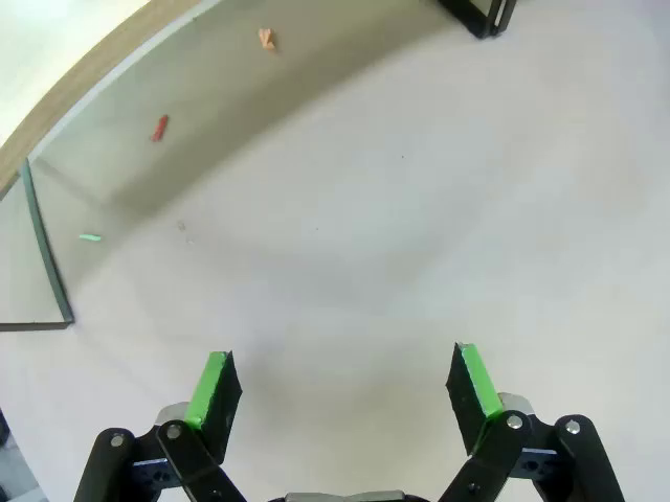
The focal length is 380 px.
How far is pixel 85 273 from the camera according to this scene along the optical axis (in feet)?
0.856

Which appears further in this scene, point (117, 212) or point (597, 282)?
point (117, 212)

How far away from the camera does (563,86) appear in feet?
0.745

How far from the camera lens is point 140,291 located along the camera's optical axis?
0.253 metres

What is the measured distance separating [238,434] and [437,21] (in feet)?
1.094

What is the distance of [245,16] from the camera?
26.5cm

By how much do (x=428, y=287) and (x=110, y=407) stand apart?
258 mm

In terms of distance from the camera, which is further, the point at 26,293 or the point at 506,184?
the point at 26,293

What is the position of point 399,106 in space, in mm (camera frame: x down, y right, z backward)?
(-102, 43, -241)

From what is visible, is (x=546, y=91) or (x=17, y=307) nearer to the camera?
(x=546, y=91)

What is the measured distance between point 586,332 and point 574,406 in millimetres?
52

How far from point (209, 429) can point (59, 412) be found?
0.272m

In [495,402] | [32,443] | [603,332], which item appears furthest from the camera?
[32,443]

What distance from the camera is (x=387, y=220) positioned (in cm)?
23.6

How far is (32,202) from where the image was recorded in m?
0.278

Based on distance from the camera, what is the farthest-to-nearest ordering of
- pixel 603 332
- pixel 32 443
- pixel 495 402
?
pixel 32 443 > pixel 603 332 > pixel 495 402

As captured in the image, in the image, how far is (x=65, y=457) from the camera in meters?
0.252

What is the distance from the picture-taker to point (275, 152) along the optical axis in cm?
24.9

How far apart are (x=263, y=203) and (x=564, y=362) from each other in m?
0.228

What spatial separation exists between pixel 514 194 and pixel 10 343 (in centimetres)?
45.5

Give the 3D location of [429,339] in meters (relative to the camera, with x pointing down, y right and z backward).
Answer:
(0.051, 0.058, -0.227)

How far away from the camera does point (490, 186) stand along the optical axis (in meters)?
0.229

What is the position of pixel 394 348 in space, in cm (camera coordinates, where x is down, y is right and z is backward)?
(5.7, 3.6, -22.9)
